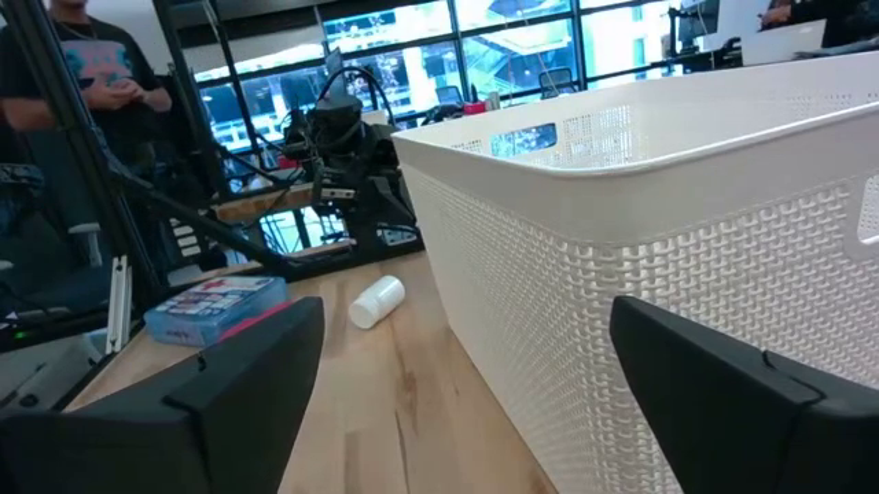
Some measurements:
**Compute the distance along the gripper's forward axis from the finger tips to the bin at column 687, row 233. Round it. Say it as you would aloud.**
four centimetres

**left/right + up/down from the gripper axis to the bin at column 687, row 233
Round it. Say it as you would aloud.**
seven centimetres right, one centimetre up

